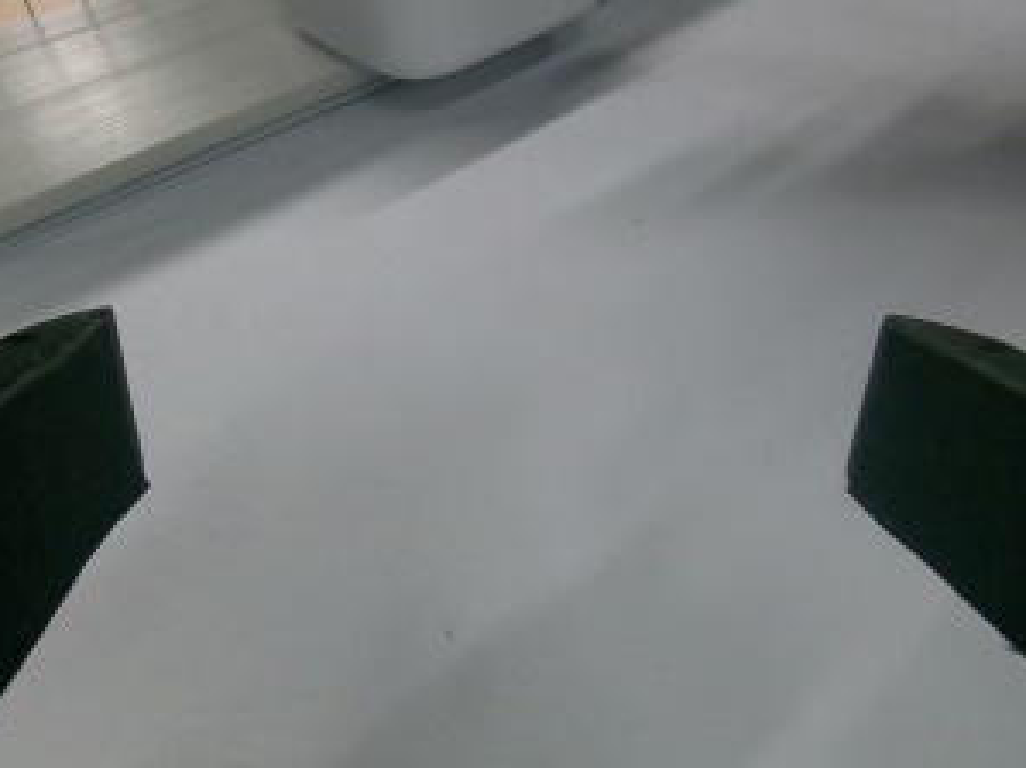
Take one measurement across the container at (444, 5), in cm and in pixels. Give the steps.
Physical size ~ 12.1 cm
Edges: (286, 12), (585, 12)
Size in pixels = 585 - 286 = 299 px
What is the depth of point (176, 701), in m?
0.149
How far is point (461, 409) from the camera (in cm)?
19.5
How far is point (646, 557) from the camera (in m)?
0.164
